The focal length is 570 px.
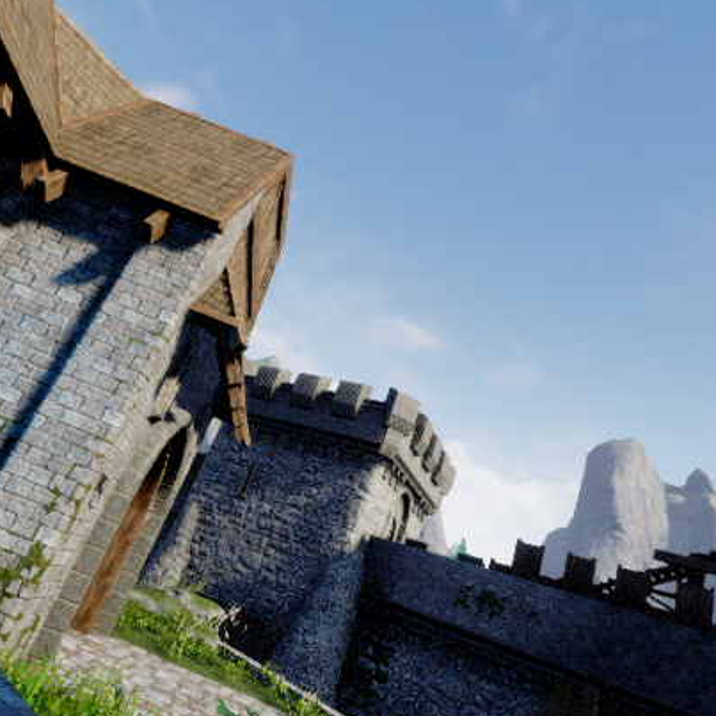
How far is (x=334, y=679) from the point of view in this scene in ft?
78.6

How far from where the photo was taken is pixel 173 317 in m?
7.51

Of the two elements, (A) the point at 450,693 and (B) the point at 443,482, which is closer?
(A) the point at 450,693

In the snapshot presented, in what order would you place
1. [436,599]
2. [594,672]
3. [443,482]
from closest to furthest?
[594,672] → [436,599] → [443,482]

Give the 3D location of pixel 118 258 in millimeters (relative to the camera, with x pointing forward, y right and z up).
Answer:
(7877, -3427, 1416)

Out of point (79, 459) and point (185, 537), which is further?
point (185, 537)

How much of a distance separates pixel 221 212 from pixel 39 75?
3.10 metres

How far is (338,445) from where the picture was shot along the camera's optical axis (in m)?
28.7

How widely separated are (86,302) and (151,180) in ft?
6.72

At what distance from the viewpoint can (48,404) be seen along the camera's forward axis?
6.83m

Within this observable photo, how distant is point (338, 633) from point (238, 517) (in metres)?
7.50

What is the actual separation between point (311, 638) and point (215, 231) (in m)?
21.0

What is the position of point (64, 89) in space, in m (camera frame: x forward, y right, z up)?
(8.86, -4.76, 4.34)

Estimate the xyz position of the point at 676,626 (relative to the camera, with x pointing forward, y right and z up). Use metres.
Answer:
(20.57, 10.96, -9.29)

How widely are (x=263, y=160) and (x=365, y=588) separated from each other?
21594mm

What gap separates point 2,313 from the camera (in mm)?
7312

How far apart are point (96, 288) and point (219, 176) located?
274 cm

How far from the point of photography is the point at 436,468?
33.8 meters

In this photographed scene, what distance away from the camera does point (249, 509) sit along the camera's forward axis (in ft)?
93.7

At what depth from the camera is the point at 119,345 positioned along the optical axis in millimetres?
7242

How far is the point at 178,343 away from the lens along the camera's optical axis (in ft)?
26.5

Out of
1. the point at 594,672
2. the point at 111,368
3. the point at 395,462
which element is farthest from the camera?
the point at 395,462

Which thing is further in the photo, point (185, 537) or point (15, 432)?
point (185, 537)
